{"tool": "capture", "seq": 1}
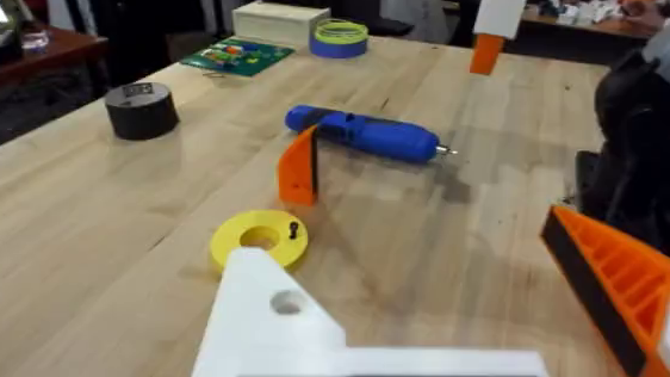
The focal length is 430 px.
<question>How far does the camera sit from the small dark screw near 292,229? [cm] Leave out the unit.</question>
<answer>40.3</answer>
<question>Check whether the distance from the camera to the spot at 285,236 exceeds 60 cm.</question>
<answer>no</answer>
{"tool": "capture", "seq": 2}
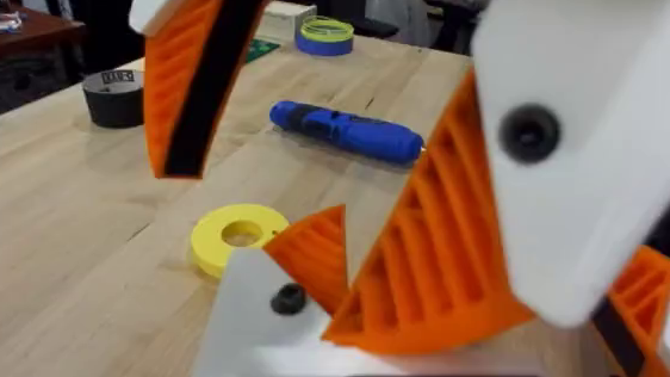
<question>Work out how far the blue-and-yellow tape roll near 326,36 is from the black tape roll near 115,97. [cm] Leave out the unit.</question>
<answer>43.8</answer>
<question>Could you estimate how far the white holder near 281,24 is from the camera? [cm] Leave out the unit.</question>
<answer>89.8</answer>
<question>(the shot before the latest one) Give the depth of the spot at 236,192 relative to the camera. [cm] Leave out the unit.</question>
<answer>48.9</answer>
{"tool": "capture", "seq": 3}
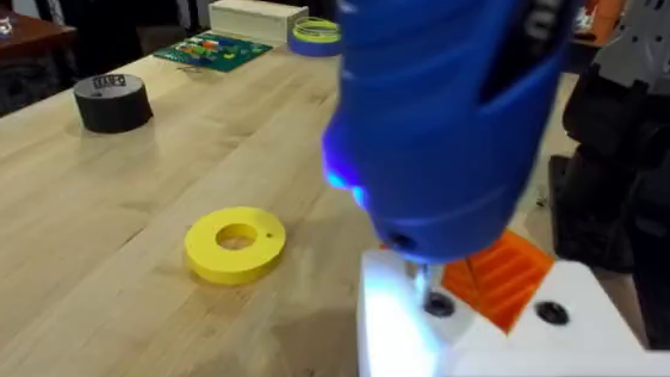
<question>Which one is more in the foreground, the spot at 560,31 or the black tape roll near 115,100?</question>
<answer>spot at 560,31</answer>
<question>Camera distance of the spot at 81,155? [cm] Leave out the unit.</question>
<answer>52.0</answer>
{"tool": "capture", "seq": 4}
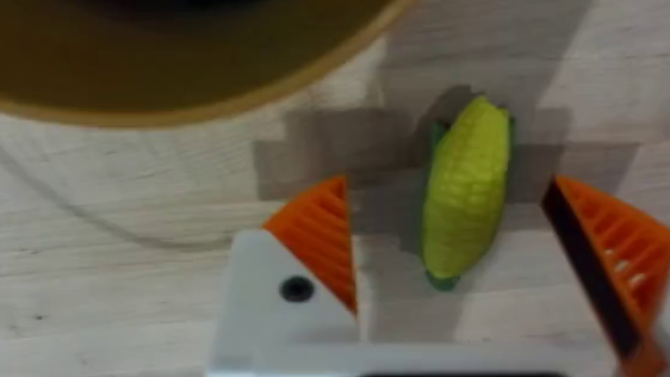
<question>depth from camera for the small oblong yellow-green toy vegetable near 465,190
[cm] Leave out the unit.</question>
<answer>16.8</answer>
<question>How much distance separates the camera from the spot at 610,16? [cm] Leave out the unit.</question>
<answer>16.6</answer>
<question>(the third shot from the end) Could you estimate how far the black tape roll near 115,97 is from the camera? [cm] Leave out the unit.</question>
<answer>55.0</answer>
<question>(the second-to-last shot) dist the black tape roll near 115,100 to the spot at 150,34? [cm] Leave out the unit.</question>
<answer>173.2</answer>
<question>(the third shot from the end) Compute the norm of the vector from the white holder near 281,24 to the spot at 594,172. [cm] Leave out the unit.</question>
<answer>90.1</answer>
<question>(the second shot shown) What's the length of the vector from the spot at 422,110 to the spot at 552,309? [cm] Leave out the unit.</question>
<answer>63.1</answer>
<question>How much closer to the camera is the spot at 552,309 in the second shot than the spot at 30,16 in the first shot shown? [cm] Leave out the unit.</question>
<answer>124.2</answer>
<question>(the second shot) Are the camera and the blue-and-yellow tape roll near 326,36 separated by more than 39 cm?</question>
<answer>yes</answer>
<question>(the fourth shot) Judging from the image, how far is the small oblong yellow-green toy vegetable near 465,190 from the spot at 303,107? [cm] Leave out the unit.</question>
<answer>7.4</answer>
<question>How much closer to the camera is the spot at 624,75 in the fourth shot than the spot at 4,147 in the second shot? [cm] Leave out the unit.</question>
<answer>34.1</answer>
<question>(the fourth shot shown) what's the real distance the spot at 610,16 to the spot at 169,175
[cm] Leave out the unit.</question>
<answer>19.2</answer>
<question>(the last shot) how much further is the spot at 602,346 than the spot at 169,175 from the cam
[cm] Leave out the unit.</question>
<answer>5.0</answer>
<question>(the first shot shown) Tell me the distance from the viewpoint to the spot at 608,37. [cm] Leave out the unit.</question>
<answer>144.1</answer>
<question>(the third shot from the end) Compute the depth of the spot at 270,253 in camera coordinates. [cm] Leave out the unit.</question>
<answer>12.5</answer>
